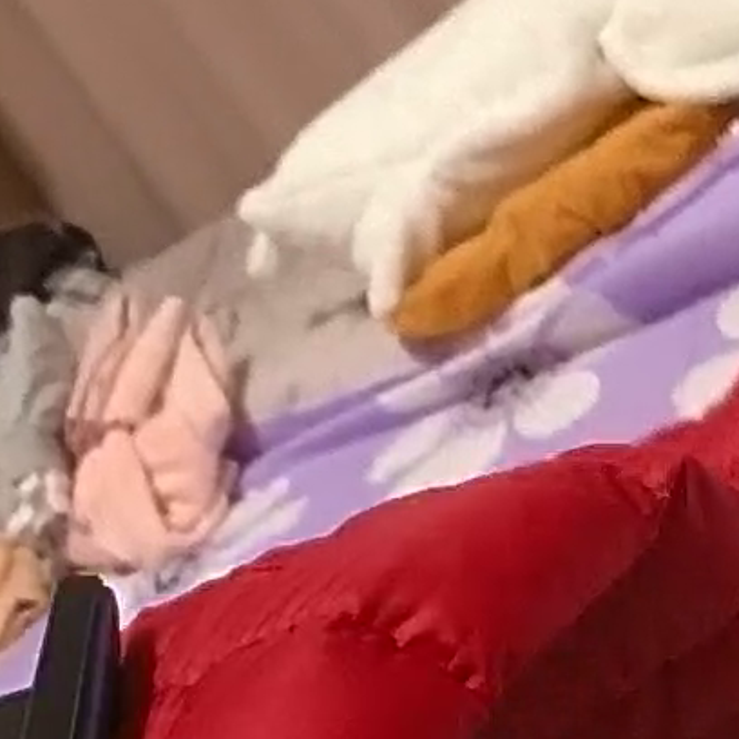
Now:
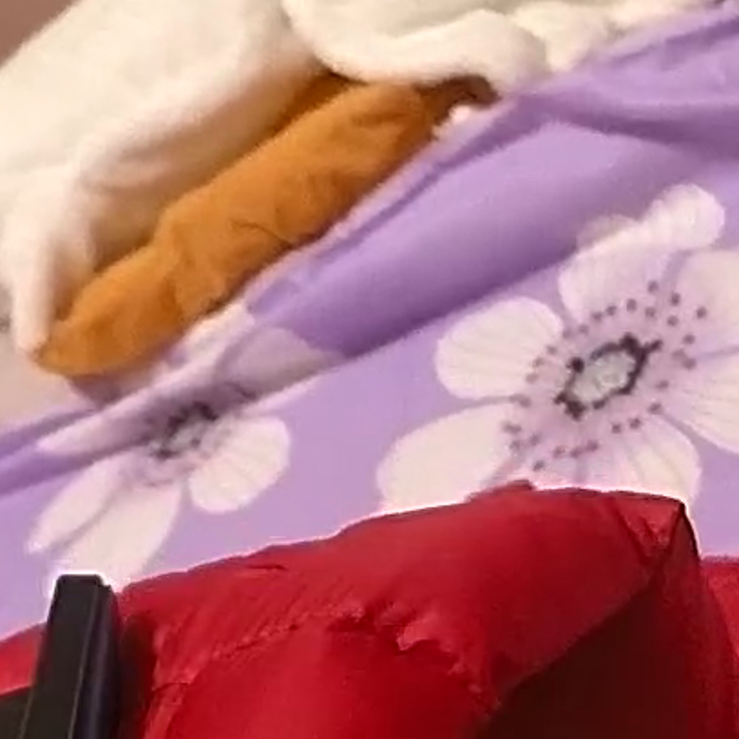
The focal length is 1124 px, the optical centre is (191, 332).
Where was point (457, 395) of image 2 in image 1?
[733, 339]
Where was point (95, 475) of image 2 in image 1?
[426, 424]
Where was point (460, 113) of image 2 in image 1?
[738, 126]
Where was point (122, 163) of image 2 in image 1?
[466, 163]
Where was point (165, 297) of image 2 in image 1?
[499, 272]
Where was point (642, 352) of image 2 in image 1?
out of view
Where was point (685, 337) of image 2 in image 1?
out of view
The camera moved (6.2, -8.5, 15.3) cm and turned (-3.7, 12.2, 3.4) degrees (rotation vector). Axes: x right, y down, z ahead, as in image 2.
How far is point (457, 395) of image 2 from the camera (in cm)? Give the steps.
Same point in image 1: (733, 339)
Lens distortion: too large to triangulate
Depth by eye ~ 53.0 cm
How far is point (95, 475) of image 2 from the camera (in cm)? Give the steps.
Same point in image 1: (426, 424)
Lens distortion: small
Without the rotation = (426, 424) rotated by (3.7, -12.2, -3.4) degrees = (186, 343)
Parallax in y = 343 - 475 = -132 px
Pixels from centre = 343 - 332 = 11 px
Depth = (focal length * move down - pixels from centre * move ahead) / parallax = (1124 * (-8.5) - 11 * 15.3) / (-132) = (-9554 - 168.3) / (-132) = -9722.3 / (-132) = 73.7 cm
